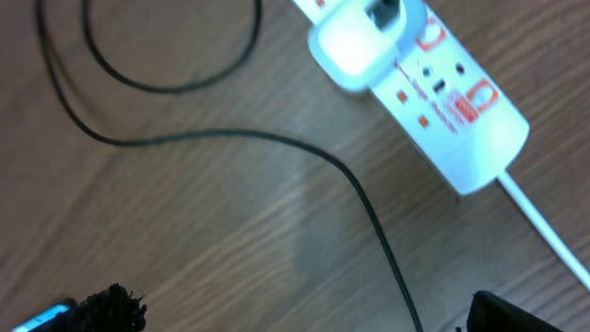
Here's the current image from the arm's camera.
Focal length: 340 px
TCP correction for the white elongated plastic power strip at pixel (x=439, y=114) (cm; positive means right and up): (+9.0, +1.7)
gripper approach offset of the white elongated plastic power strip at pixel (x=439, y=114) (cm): 15.7
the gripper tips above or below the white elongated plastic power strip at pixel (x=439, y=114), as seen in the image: below
